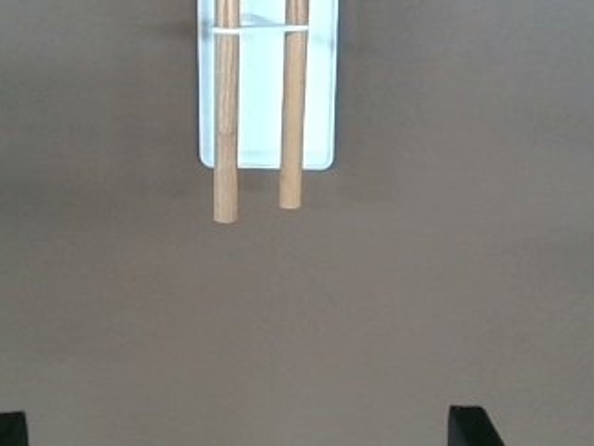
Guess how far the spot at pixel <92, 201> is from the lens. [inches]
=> 22.6 inches
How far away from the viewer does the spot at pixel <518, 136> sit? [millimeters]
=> 558 millimeters
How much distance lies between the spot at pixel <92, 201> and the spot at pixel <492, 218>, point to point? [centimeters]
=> 32.6 centimeters
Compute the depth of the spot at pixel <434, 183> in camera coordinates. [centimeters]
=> 57.0 centimeters
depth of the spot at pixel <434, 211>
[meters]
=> 0.578 meters
